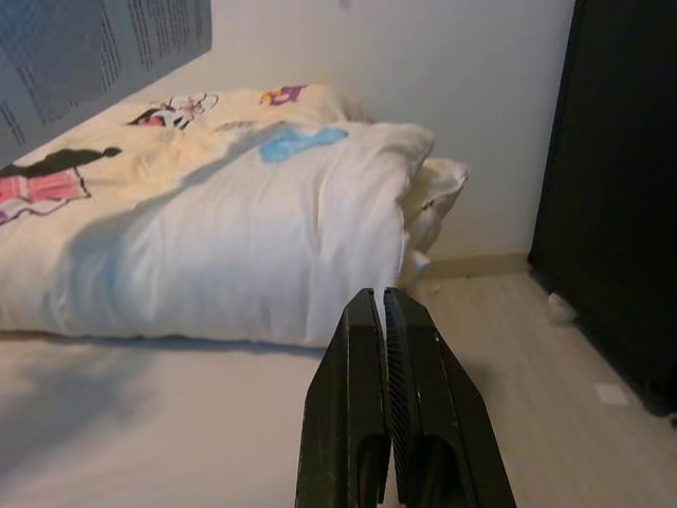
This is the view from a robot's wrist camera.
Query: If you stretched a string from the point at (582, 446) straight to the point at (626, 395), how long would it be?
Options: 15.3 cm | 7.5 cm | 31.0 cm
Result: 15.3 cm
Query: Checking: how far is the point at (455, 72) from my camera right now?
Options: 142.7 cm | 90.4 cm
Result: 90.4 cm
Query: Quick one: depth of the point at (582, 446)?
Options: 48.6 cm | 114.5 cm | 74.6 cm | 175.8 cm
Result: 74.6 cm
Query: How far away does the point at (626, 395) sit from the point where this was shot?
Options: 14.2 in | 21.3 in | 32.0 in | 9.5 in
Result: 32.0 in
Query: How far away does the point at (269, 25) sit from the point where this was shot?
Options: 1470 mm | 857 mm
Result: 857 mm
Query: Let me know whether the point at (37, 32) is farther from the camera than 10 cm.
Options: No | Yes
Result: Yes
